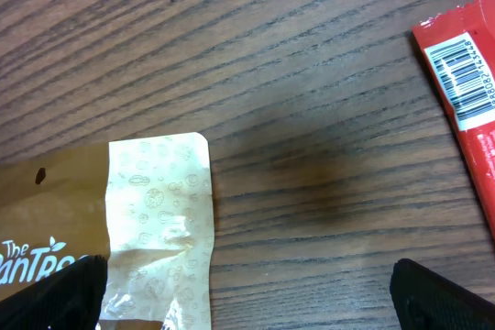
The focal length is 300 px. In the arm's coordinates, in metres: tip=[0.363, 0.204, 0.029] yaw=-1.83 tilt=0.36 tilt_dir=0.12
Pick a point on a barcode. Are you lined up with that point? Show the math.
Barcode: at (457, 60)
Spot straight below the gripper: (261, 235)
Offset right in the image ≈ 0.070 m
Offset up in the image ≈ 0.070 m
Image right, in the arm's axes = (cos(yaw), sin(yaw)) = (cos(-1.83), sin(-1.83)) = (-0.256, -0.967)
Image up, in the arm's axes = (-sin(yaw), cos(yaw)) = (0.967, -0.256)
Move = offset right · image right + offset up · image up = 0.070 · (-0.256, -0.967) + 0.070 · (0.967, -0.256) = (0.050, -0.086) m
Goal = tip + move = (0.363, 0.204) + (0.050, -0.086) = (0.413, 0.118) m
Distance to move = √(0.050² + (-0.086)²) = 0.099 m
Lined up (within 0.02 m)? 0.099 ≥ 0.02, so no
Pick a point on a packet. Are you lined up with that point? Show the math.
Packet: at (109, 200)
Spot straight below the gripper: (261, 235)
Offset right in the image ≈ -0.071 m
Offset up in the image ≈ 0.013 m
Image right, in the arm's axes = (cos(yaw), sin(yaw)) = (cos(-1.83), sin(-1.83)) = (-0.256, -0.967)
Image up, in the arm's axes = (-sin(yaw), cos(yaw)) = (0.967, -0.256)
Move = offset right · image right + offset up · image up = -0.071 · (-0.256, -0.967) + 0.013 · (0.967, -0.256) = (0.031, 0.065) m
Goal = tip + move = (0.363, 0.204) + (0.031, 0.065) = (0.394, 0.269) m
Distance to move = √(0.031² + 0.065²) = 0.072 m
Lined up (within 0.02 m)? 0.072 ≥ 0.02, so no
